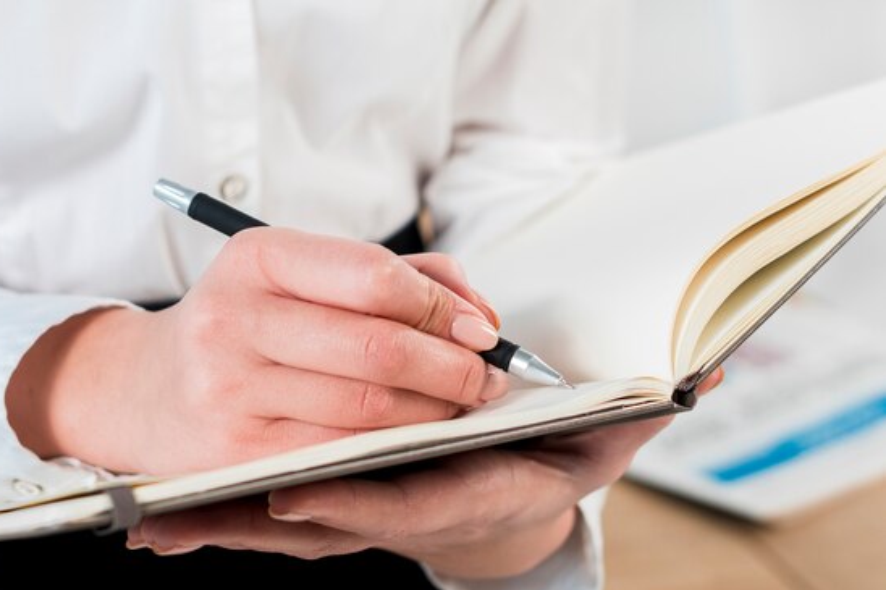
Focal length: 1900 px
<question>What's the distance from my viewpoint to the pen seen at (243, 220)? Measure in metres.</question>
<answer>0.549 metres</answer>
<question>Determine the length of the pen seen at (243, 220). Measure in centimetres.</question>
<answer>13.3 centimetres</answer>
